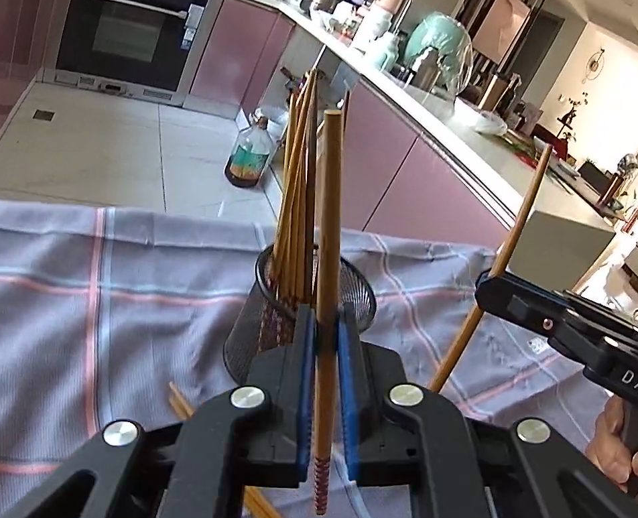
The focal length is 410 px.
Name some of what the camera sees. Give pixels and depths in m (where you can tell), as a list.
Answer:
- wooden chopstick (328, 220)
- floor bottle (246, 160): 1.825 m
- black mesh holder (246, 341)
- oven (133, 33): 1.812 m

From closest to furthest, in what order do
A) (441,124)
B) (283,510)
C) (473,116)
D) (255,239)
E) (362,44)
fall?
1. (283,510)
2. (255,239)
3. (441,124)
4. (473,116)
5. (362,44)

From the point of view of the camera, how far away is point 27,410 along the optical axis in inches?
7.93

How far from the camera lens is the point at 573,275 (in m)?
1.10

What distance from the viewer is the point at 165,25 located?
6.070 feet

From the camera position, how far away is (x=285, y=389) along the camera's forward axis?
8.9 centimetres

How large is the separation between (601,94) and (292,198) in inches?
206.90

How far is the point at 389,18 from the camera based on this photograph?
62.93 inches

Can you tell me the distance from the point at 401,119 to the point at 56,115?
5.369ft

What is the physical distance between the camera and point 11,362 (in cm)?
21.5

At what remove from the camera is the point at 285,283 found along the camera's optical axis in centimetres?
29.5

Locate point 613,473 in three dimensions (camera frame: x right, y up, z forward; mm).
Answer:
(168, -132, 170)

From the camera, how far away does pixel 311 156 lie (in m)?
0.28

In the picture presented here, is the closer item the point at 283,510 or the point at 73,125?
the point at 283,510

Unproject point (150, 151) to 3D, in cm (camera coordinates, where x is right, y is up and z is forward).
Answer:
(-80.1, 49.1, 179.1)

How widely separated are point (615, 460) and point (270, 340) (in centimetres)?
23.7

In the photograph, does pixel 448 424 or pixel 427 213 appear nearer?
pixel 448 424
